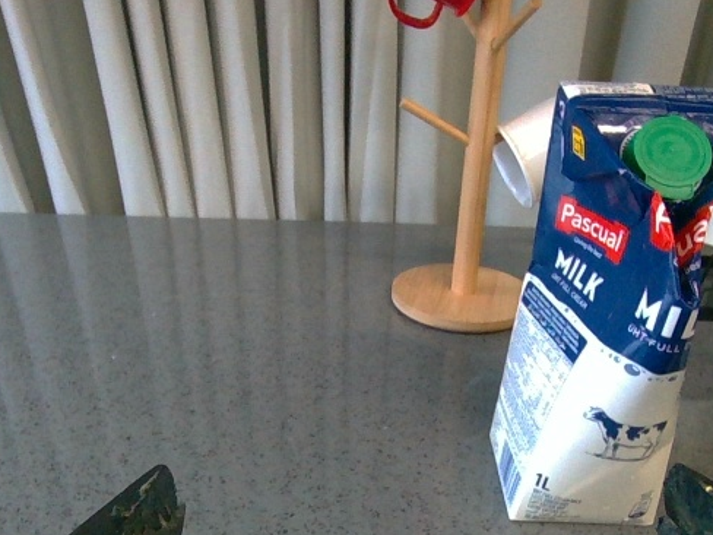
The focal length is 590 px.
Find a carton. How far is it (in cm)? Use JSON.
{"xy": [583, 426], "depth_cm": 25.1}
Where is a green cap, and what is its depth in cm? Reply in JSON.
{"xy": [668, 152], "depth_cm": 21.7}
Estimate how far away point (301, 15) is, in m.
0.61
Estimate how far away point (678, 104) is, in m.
0.23
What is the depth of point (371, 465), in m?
0.34
